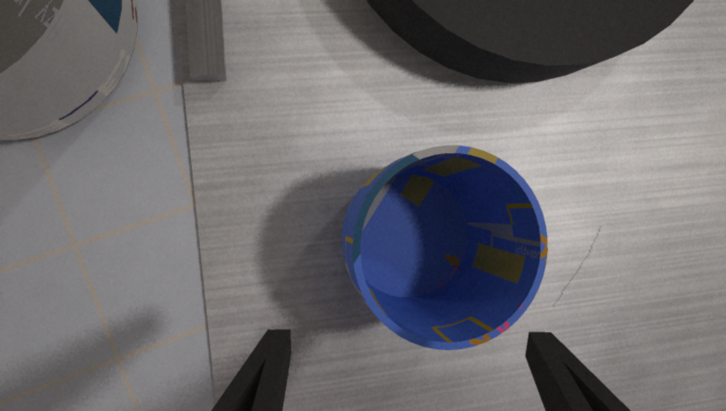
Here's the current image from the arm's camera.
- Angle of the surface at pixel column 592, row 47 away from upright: 90 deg
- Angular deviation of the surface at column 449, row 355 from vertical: 90 deg
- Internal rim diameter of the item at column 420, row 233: 43 mm
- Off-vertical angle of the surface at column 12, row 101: 0 deg
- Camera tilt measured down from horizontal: 79 deg
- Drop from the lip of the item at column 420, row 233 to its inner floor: 38 mm
